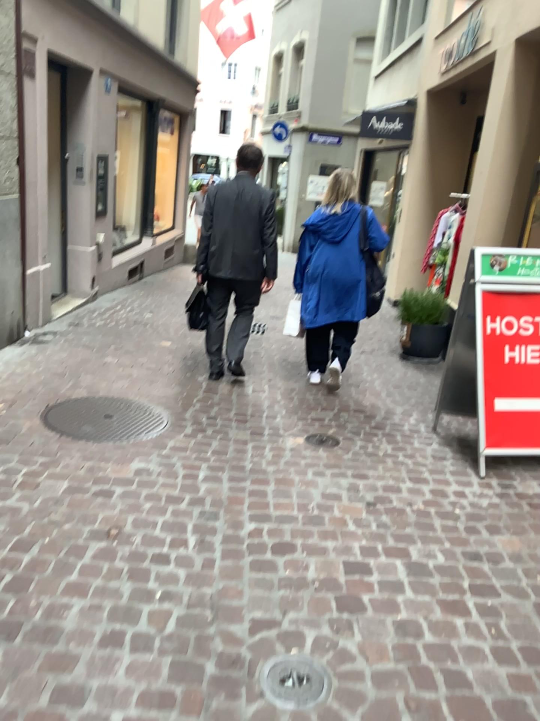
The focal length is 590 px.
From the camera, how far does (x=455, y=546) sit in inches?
94.3

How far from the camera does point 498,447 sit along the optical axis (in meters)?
3.14

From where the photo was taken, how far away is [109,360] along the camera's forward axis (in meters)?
4.49

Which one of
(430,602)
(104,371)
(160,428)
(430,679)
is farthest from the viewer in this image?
(104,371)

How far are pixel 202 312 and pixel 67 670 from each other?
285 centimetres

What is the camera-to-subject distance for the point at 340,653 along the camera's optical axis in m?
1.79

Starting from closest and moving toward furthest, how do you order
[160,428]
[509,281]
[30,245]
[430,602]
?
[430,602], [509,281], [160,428], [30,245]

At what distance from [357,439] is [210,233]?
1724 mm

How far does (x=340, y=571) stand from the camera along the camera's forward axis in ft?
7.15

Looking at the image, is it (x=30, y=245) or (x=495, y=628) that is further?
(x=30, y=245)

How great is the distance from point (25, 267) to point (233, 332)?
1.77 m

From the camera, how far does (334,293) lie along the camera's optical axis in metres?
4.26

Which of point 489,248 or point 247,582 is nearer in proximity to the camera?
point 247,582

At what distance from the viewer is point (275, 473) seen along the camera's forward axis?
2951mm

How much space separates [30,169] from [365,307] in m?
2.85

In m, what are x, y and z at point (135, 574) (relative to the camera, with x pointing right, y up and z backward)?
(-0.47, -0.77, -2.07)

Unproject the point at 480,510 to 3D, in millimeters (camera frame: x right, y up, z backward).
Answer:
(971, -719, -2721)

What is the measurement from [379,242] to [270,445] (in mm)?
1763

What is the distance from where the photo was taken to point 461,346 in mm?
3555

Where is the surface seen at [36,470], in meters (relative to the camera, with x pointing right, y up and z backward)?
(-1.06, -0.54, -2.72)

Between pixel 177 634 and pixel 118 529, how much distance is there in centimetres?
61

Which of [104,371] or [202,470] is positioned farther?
[104,371]

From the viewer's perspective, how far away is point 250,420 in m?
3.65
